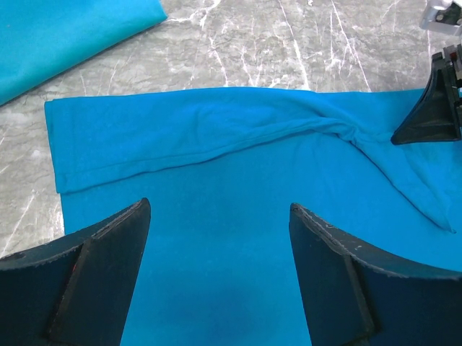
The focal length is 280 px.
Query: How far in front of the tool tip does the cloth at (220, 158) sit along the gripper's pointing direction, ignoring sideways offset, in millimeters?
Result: around 152mm
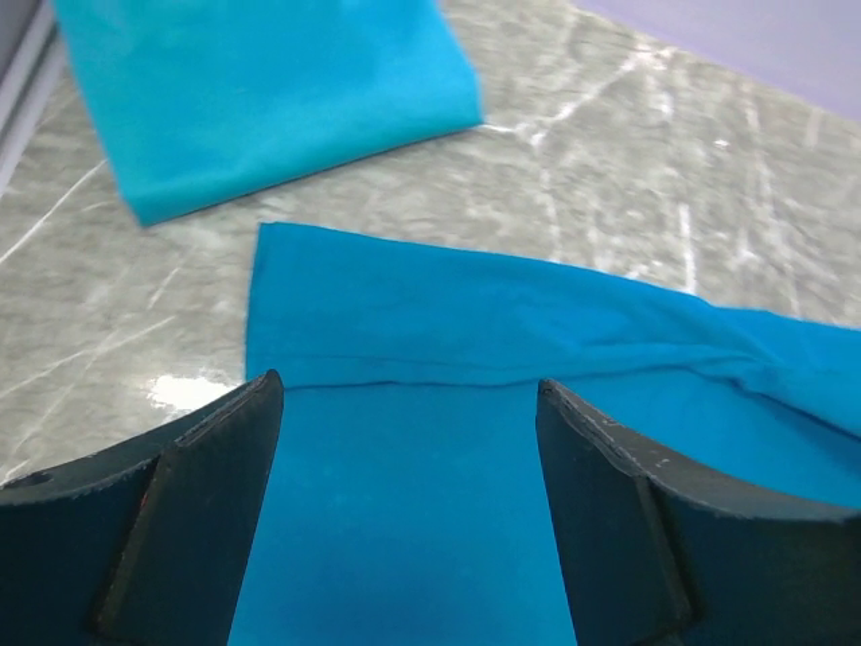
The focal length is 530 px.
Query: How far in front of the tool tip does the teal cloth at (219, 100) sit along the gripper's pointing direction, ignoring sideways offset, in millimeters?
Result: around 225mm
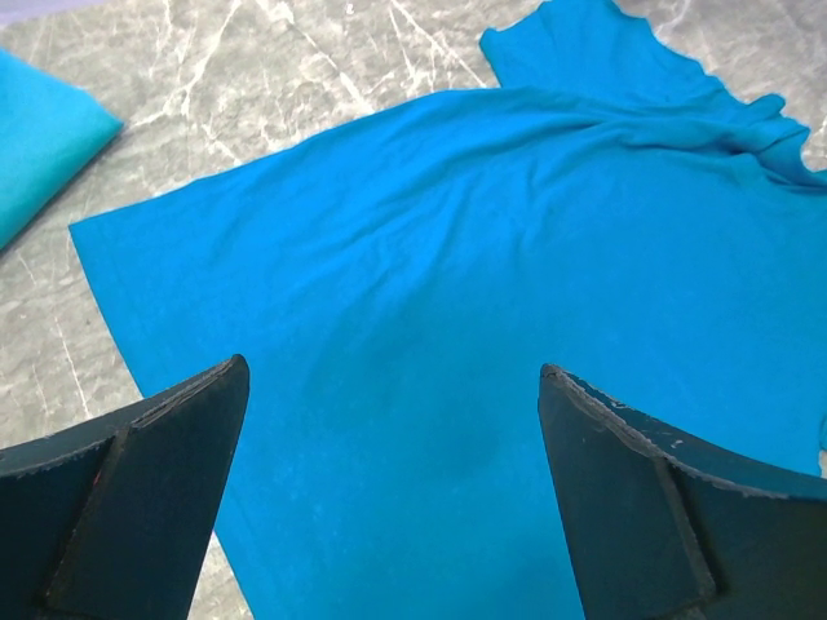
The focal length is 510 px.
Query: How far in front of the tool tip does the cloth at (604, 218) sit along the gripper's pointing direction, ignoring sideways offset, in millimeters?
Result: around 245mm
